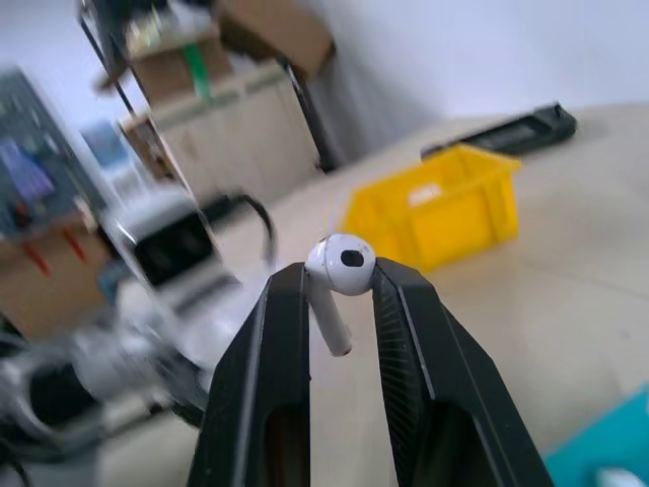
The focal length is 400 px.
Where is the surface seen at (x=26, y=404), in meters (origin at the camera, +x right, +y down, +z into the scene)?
(-0.204, 0.113, 0.275)

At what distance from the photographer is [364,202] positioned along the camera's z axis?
1.571 ft

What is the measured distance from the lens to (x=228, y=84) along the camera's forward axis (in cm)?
106.6

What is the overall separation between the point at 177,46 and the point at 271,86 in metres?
0.260

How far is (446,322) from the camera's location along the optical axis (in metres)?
0.070

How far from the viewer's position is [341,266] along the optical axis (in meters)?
0.097

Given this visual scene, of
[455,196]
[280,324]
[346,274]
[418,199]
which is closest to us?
[280,324]

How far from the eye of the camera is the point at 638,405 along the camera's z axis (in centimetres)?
18.5

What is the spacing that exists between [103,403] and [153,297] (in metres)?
0.123

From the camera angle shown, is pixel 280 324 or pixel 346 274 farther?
pixel 346 274

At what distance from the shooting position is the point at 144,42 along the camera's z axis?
1012 millimetres

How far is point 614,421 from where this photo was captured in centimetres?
18.4

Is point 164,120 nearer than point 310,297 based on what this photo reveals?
No

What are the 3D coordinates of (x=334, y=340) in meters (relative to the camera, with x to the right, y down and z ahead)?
(0.004, 0.028, 0.113)

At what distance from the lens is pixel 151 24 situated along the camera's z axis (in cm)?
104.5

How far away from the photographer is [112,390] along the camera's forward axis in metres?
0.283

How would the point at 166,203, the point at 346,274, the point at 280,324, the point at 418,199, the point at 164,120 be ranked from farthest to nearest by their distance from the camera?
1. the point at 164,120
2. the point at 418,199
3. the point at 166,203
4. the point at 346,274
5. the point at 280,324

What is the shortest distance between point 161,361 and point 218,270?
9.7cm

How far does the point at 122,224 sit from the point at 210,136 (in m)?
0.926

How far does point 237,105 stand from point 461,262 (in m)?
0.870

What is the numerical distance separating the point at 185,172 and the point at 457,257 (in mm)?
852

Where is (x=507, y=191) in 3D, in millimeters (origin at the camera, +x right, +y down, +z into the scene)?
(181, -49, 380)

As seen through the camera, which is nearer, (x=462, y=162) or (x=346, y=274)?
(x=346, y=274)
